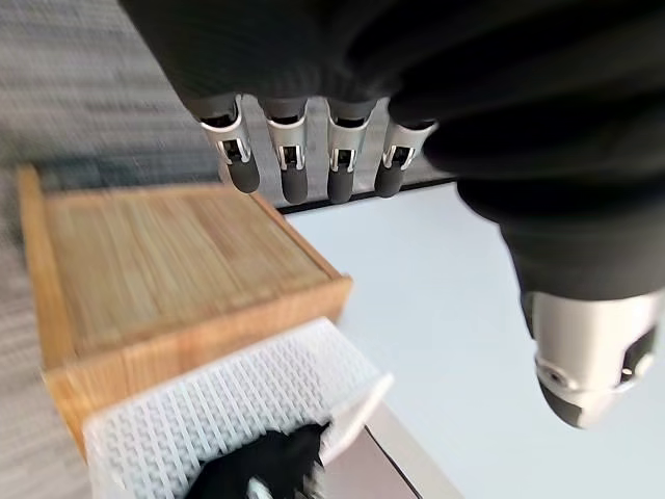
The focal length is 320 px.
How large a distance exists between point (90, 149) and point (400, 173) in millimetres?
632

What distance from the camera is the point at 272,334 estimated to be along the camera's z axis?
1.348 feet

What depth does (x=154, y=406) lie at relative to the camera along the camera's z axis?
1.046 ft

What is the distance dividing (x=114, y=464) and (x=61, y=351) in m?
0.10

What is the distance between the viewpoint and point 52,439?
839mm

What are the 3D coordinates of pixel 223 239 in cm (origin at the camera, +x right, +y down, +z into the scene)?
(-16.6, -4.1, 46.6)

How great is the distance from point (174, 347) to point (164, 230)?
0.20 meters

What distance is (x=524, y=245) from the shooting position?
0.07m

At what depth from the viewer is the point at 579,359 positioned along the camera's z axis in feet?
0.28

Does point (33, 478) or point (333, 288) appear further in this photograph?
point (33, 478)

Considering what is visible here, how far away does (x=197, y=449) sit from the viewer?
0.30m

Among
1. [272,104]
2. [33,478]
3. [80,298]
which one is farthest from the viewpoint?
[33,478]

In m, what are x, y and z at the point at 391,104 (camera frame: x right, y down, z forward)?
(0.012, -0.037, 0.073)

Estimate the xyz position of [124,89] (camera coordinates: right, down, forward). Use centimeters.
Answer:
(-36.0, -29.8, 54.5)

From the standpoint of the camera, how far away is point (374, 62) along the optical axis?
61mm

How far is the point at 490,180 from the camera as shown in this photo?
0.07 meters

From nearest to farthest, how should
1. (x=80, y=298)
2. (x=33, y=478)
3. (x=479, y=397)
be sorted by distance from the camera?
(x=80, y=298)
(x=479, y=397)
(x=33, y=478)

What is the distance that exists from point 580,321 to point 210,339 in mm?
335

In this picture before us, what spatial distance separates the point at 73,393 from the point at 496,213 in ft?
1.12

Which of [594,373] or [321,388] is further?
[321,388]

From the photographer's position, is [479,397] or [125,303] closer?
[125,303]

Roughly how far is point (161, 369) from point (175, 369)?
0.048 feet

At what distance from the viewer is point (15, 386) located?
2.280 ft
